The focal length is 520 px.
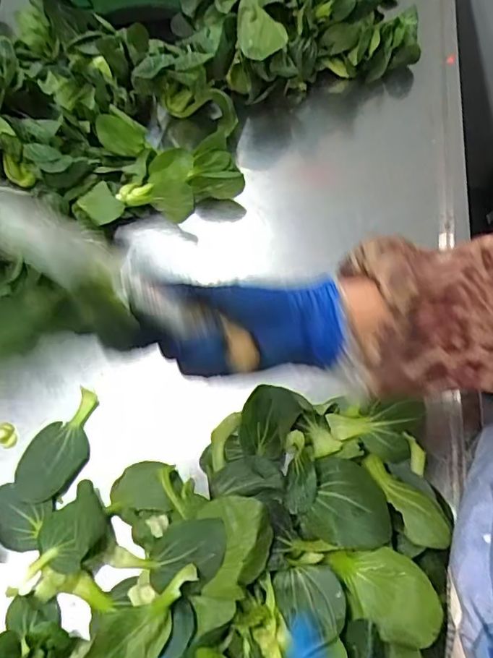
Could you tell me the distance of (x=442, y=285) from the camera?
0.33 meters

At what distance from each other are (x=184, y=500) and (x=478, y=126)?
136.2 cm

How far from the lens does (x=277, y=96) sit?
0.70 metres

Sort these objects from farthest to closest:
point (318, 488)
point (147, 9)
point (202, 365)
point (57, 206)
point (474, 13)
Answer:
point (474, 13), point (147, 9), point (57, 206), point (318, 488), point (202, 365)

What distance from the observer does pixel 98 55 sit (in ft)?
2.12

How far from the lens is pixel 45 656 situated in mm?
354

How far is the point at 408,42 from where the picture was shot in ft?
2.38

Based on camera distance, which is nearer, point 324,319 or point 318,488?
point 324,319

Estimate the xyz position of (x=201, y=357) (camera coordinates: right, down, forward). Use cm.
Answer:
(-2.8, 1.8, 32.3)

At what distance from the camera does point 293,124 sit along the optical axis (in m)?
0.72

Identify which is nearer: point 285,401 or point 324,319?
point 324,319

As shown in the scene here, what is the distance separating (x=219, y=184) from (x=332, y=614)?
0.45 meters

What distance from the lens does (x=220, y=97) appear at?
2.152 ft

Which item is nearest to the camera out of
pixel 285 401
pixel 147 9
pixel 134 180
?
pixel 285 401

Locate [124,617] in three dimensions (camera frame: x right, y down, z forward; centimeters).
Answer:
(-8.6, 20.4, 36.7)

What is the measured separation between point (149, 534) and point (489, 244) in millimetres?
342

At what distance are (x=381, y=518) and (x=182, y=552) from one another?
15.1 centimetres

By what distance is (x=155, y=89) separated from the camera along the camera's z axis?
62.2cm

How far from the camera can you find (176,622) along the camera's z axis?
37.8 cm

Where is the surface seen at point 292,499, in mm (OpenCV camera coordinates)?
(36, 135, 412)

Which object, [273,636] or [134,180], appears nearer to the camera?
[273,636]

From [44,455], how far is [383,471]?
11.71 inches

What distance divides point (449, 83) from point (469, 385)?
0.54 m
